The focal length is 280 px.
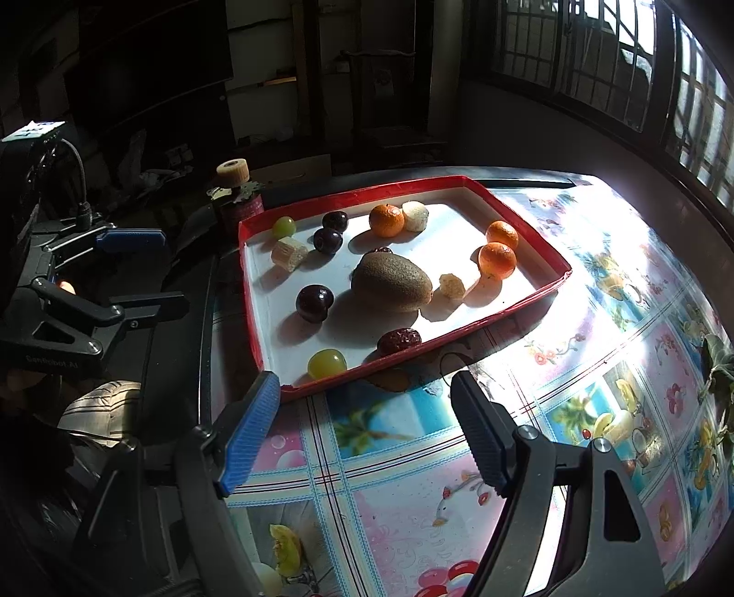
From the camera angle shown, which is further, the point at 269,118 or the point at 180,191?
the point at 269,118

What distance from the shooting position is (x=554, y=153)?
108.7 centimetres

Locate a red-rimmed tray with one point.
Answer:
(250, 294)

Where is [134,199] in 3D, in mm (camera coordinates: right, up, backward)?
(-1533, 692, -1320)

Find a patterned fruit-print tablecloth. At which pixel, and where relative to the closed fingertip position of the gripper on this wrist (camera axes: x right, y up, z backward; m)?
(574, 391), offset (0.170, -0.035, -0.045)

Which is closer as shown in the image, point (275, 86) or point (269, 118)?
point (275, 86)

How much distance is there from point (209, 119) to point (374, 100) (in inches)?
43.58

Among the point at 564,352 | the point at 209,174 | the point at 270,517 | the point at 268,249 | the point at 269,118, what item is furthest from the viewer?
the point at 269,118

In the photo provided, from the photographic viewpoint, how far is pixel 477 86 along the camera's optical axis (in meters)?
1.355

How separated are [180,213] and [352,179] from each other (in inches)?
52.62

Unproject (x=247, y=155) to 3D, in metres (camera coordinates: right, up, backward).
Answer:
(-0.765, 0.962, -1.556)

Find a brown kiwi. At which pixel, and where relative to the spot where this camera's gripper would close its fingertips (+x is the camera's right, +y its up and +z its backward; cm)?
[392,282], offset (2.0, 5.1, -7.2)

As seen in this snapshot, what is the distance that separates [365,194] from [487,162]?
64.94 inches

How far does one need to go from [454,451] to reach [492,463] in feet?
0.328

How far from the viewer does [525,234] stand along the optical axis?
0.272m

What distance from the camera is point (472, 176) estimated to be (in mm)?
392

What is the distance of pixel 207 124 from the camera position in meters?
1.420

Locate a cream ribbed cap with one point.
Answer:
(233, 173)

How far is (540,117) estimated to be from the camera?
107.2 centimetres

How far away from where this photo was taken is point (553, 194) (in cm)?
39.0

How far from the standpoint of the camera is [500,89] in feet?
4.028
